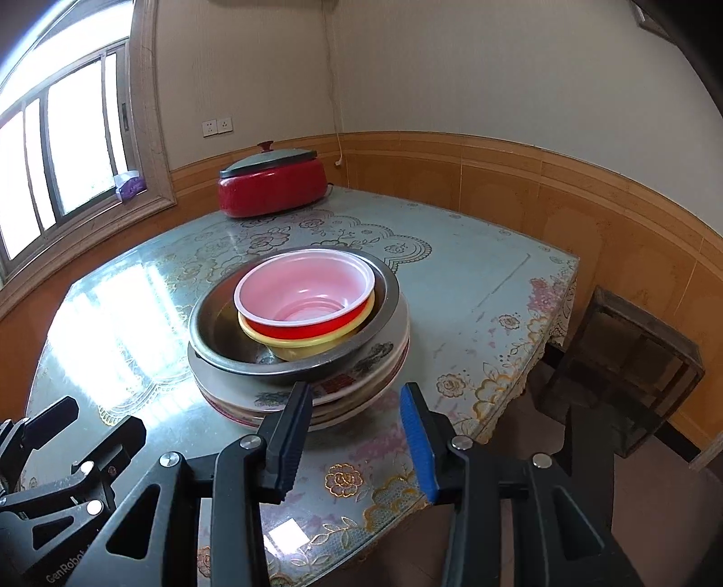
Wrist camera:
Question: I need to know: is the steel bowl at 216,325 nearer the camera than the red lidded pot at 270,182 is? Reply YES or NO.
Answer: YES

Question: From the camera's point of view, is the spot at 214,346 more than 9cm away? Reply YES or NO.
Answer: YES

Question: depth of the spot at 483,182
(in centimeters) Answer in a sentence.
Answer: The camera sees the spot at 483,182 at a depth of 108.8cm.

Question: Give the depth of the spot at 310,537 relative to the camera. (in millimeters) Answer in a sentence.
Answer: The spot at 310,537 appears at a camera distance of 139mm.

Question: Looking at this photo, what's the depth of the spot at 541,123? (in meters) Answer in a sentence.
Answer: In this image, the depth of the spot at 541,123 is roughly 0.726m.

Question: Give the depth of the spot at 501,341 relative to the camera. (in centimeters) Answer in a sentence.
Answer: The spot at 501,341 lies at roughly 26.8cm from the camera.

